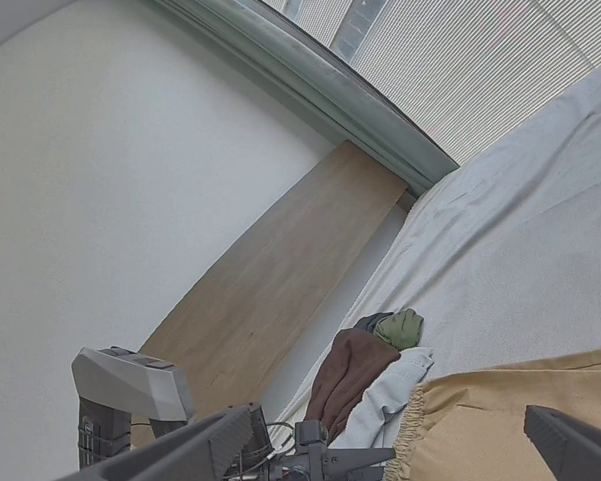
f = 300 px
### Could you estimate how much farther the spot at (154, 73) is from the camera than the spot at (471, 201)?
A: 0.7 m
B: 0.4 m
A

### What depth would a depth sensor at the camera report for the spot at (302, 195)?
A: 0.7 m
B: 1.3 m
B

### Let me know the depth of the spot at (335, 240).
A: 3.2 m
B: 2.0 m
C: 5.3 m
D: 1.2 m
D

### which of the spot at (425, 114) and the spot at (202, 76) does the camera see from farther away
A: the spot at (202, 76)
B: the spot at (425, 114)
A

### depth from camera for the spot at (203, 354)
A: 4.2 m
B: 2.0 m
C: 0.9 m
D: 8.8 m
C

